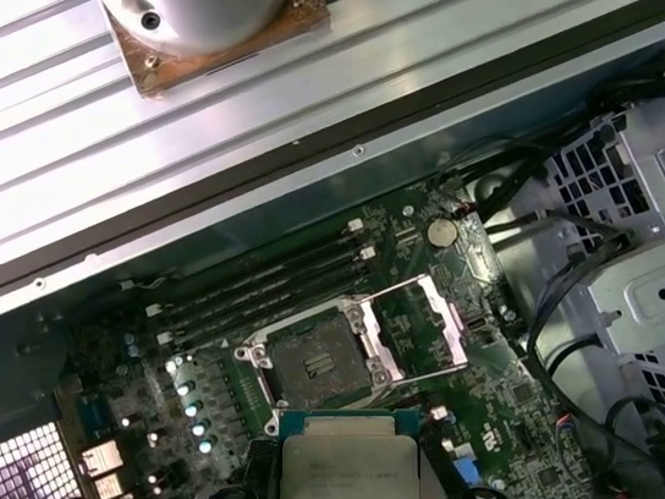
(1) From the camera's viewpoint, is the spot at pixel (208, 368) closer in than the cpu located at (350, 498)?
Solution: No
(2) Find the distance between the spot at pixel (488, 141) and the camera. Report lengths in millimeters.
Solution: Roughly 315 mm
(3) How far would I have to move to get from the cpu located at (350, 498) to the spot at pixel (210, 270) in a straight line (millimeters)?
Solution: Roughly 221 mm
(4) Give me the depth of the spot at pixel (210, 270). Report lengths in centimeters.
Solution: Roughly 33.7 cm
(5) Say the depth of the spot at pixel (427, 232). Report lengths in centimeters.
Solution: Roughly 33.8 cm
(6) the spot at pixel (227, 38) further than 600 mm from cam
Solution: No
